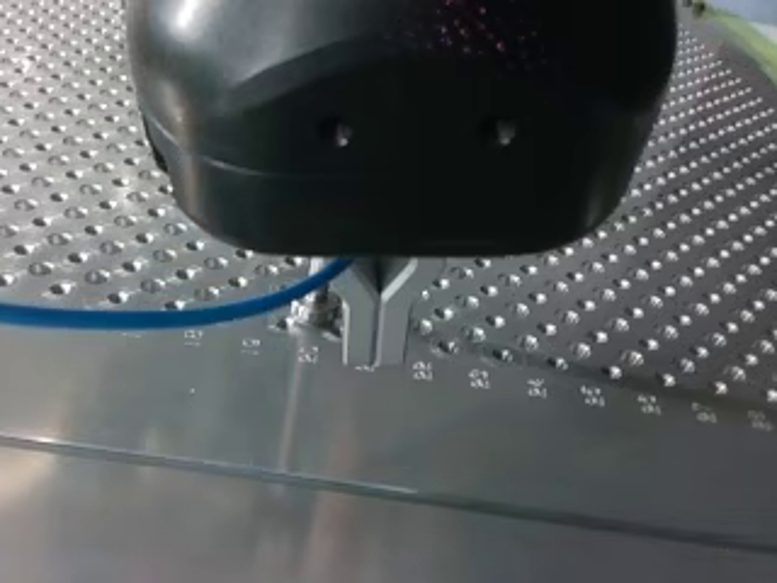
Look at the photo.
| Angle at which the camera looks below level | 35° |
